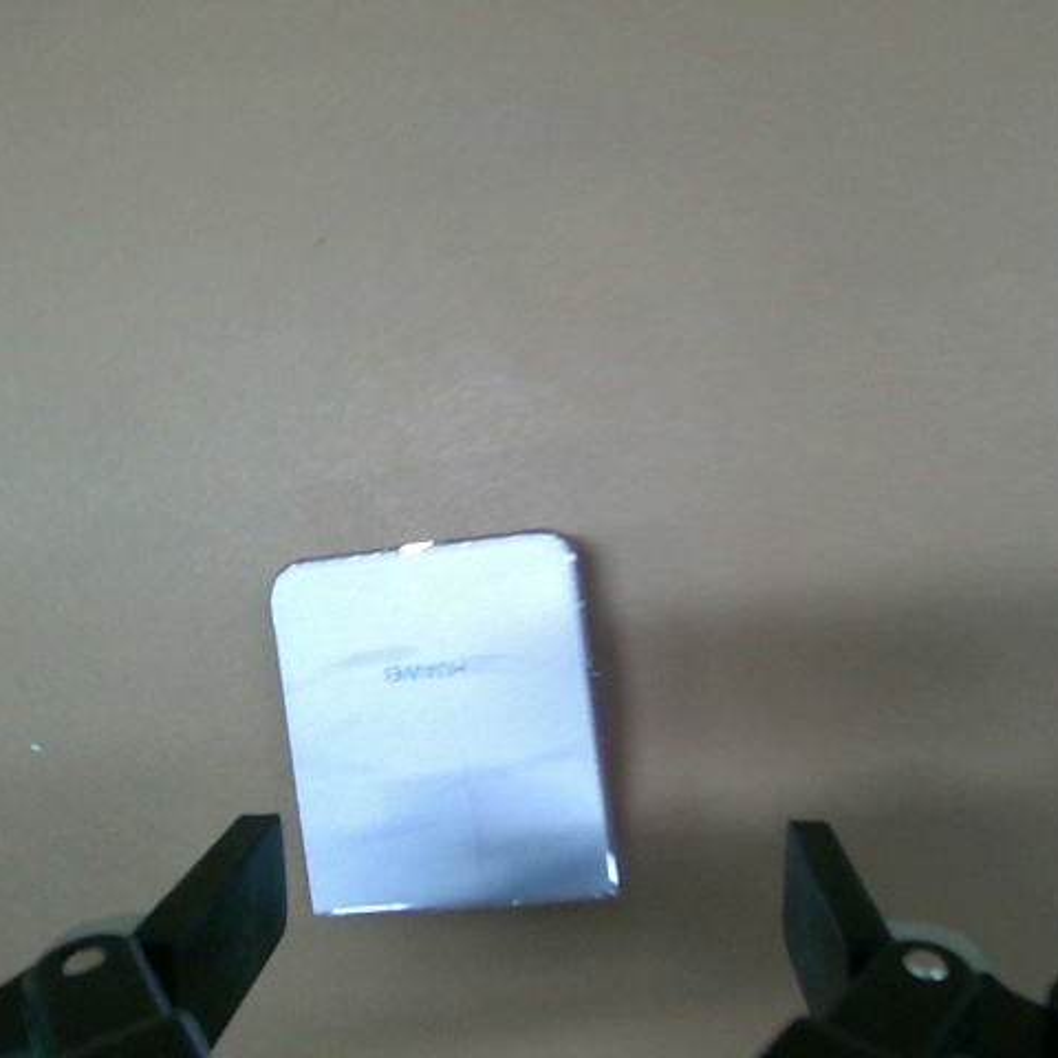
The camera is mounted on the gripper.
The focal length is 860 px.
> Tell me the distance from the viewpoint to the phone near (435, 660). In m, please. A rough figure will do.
0.20 metres
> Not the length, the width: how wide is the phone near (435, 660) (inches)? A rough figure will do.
3 inches
